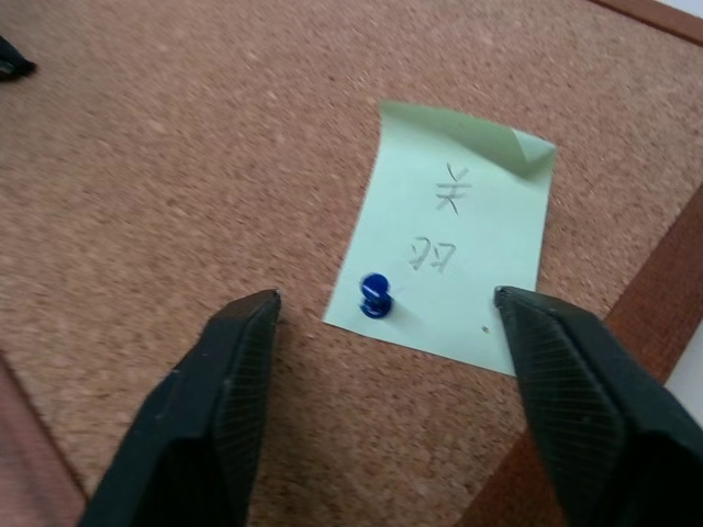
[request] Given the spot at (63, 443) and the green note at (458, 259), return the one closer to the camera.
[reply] spot at (63, 443)
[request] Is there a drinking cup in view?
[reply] No, there is no drinking cup in view.
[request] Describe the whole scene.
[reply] A pale green paper note with handwritten marks lies on a brown cork surface, with a blue pushpin near one of its corners. Two dark, ridged gripper fingers reach in from the bottom of the view. Reddish-brown strips can be seen near the edges of the picture.
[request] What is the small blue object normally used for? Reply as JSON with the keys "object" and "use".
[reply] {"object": "pushpin", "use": "fastening paper to a board"}
